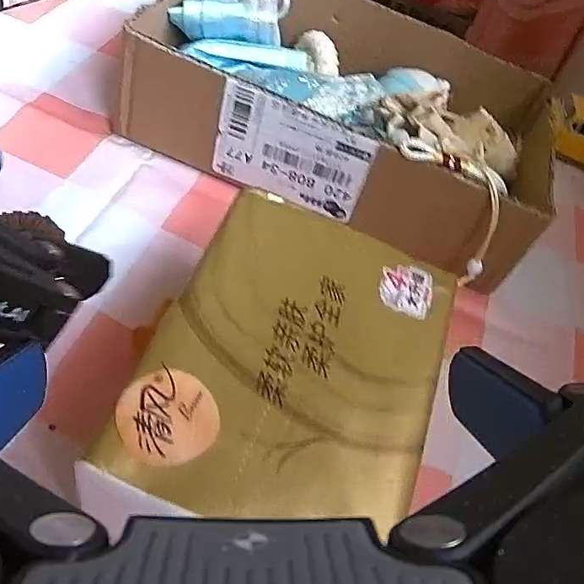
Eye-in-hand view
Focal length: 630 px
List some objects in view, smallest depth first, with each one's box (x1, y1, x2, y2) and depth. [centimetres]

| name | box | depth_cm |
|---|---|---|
| light blue cloth | [238, 67, 386, 130] | 31.5 |
| light blue cloth | [179, 40, 313, 73] | 33.5 |

